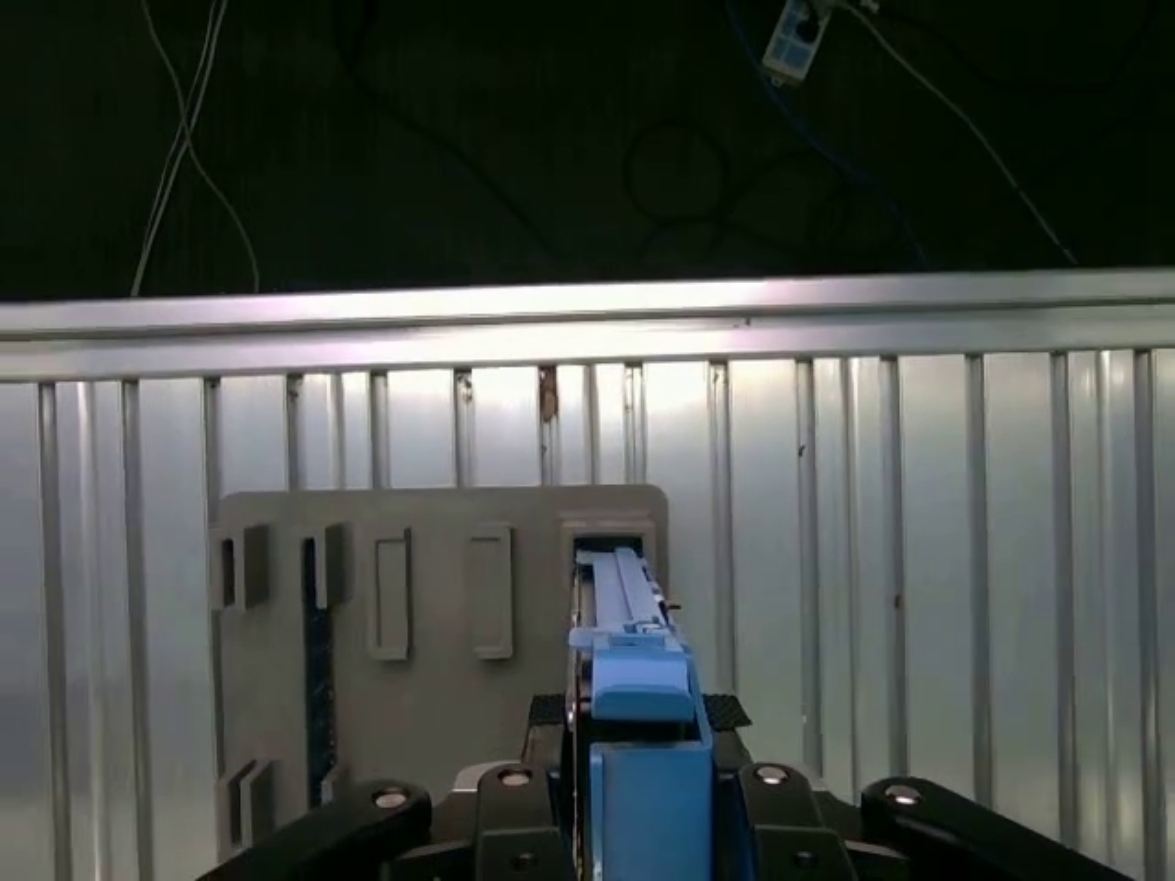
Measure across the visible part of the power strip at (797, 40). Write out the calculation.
Real size ~ 7.2 cm
Edge pixels: (775, 31), (818, 49)
Size in pixels = sqrt((818 - 775)**2 + (49 - 31)**2) = 47 px
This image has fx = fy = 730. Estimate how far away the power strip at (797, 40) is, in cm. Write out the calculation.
Depth = focal length * real size / size in pixels = 730 * 7.2 / 47 = 111.8 cm
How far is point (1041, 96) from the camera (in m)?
1.156
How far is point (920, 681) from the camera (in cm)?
33.8
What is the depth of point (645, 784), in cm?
12.1
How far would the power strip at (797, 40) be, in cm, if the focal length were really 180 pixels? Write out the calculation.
Depth = focal length * real size / size in pixels = 180 * 7.2 / 47 = 27.6 cm
